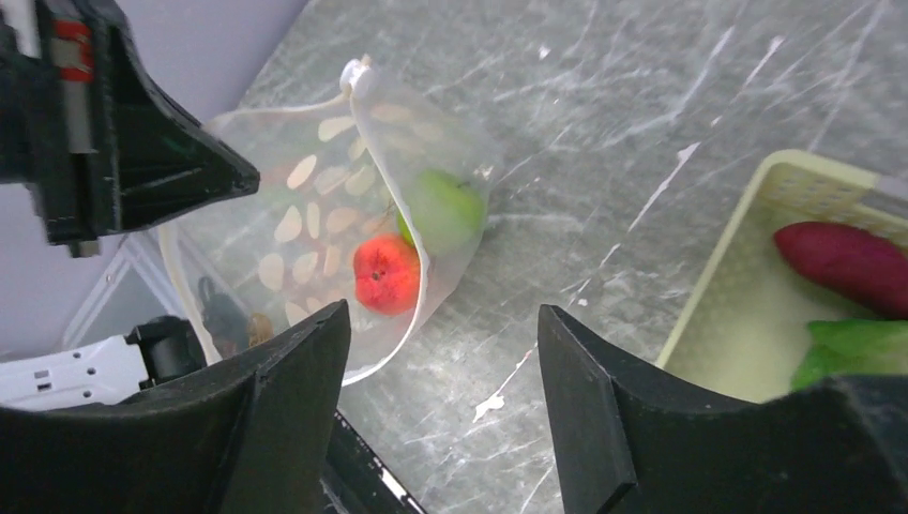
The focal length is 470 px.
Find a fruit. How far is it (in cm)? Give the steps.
Position in the image: (386, 259)
Edges: (386, 233), (386, 315)
Span in the image = 315 − 233 = 82 px
Physical span ≈ 7.7 cm
Distance = focal length × physical span / span in the image = 470 × 7.7 / 82 = 44.1 cm
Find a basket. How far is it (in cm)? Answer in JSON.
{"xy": [739, 339], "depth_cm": 38.0}
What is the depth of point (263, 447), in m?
0.086
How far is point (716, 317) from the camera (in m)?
0.388
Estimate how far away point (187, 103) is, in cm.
60.0
